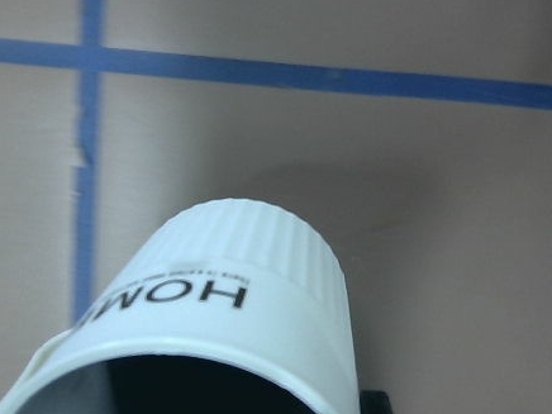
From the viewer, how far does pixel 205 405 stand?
0.656ft

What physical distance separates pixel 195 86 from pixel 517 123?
5.30 inches

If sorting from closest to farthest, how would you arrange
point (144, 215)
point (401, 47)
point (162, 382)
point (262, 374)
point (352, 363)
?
point (262, 374), point (352, 363), point (162, 382), point (401, 47), point (144, 215)

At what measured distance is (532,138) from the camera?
9.51 inches

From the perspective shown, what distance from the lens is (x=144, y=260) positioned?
15.8 cm

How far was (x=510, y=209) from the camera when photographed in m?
0.249

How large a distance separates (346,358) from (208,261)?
0.137ft

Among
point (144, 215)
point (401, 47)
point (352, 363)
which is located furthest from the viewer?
point (144, 215)

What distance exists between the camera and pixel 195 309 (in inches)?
4.90

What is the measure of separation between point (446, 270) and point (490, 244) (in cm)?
2.2

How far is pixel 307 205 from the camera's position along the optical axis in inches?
10.06

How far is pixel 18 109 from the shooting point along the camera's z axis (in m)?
0.255

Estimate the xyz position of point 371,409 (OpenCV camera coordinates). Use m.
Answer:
(0.024, 0.050, 0.143)

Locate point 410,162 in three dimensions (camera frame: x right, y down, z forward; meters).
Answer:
(0.057, -0.019, 0.248)

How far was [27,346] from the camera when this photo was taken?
11.10 inches

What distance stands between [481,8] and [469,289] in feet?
0.392

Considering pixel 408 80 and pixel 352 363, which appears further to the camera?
pixel 408 80

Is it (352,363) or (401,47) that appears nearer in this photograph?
(352,363)

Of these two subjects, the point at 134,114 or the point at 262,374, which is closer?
the point at 262,374

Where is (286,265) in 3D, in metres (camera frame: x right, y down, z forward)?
(0.003, 0.015, 0.155)

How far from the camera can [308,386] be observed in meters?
0.116

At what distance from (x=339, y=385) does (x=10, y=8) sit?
8.16 inches

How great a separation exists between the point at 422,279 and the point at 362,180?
0.173ft
